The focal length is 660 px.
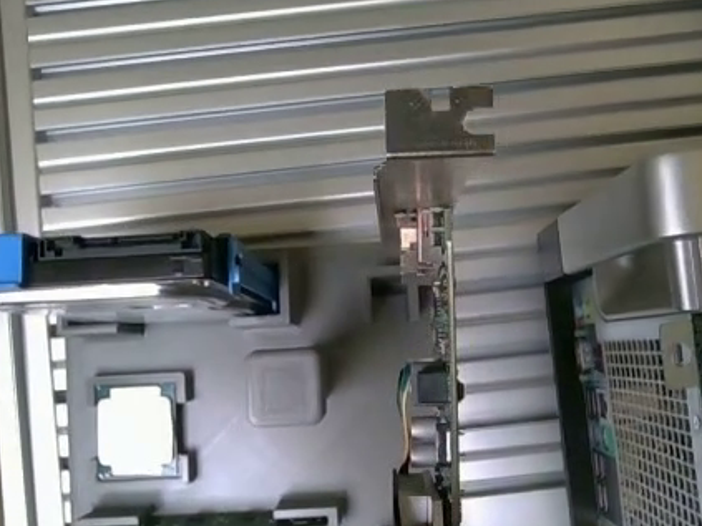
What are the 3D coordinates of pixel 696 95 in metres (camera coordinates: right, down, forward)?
(0.213, -0.103, 0.403)

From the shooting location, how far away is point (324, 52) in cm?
41.4

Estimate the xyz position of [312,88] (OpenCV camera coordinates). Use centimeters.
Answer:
(-2.3, -10.6, 41.1)

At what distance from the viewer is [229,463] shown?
377 millimetres

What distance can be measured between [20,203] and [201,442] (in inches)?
7.36

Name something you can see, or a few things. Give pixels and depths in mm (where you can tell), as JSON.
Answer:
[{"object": "silver bracket", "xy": [435, 118]}, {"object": "case", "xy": [672, 412], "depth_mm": 252}, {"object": "gpu", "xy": [438, 394], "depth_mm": 151}]

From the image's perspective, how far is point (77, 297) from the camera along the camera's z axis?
9.64 inches

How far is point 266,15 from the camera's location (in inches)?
16.50

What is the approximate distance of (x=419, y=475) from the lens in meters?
0.15

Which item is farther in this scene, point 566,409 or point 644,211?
point 566,409

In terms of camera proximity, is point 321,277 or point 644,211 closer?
point 644,211

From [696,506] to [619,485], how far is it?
8.3cm

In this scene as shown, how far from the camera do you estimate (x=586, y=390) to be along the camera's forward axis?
0.36 metres

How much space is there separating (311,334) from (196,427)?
87mm

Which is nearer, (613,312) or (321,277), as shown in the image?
(613,312)

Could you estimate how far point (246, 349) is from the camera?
0.39 m

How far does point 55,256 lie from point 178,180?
17.2cm

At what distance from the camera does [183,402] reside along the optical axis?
372mm
